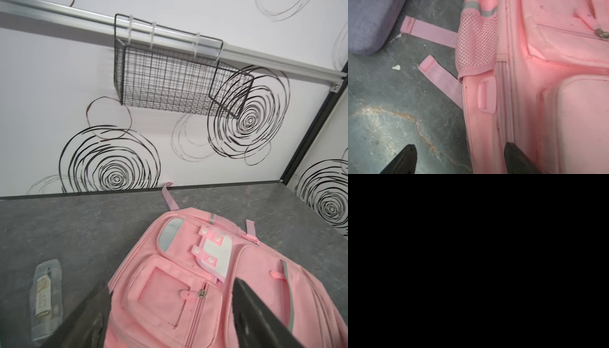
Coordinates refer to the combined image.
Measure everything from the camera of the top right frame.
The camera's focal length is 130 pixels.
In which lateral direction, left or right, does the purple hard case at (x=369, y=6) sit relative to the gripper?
Left
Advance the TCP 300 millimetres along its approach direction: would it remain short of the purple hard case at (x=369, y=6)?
No
